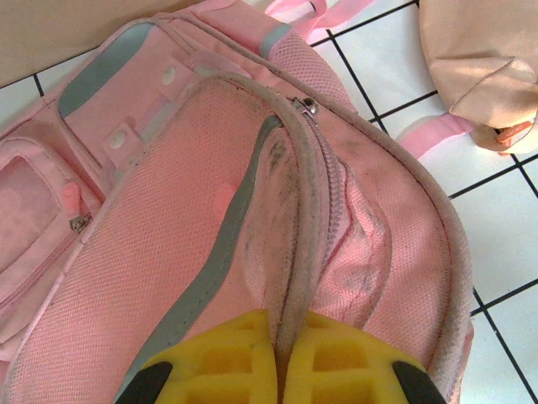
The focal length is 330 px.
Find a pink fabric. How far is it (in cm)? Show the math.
Position in the image: (447, 126)
Edges: (429, 121), (440, 142)
Size in the image = √((440 − 429)² + (142 − 121)²) = 24 px
True size ≈ 2.3 cm
Distance from the camera = focal length × true size / size in the image = 330 × 2.3 / 24 = 31.6 cm
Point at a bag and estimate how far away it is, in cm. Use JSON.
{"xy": [481, 55], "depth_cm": 30.6}
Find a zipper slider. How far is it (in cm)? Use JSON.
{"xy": [79, 220], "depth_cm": 30.5}
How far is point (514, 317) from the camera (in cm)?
29.4
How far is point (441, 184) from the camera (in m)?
0.316
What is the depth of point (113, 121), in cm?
29.5
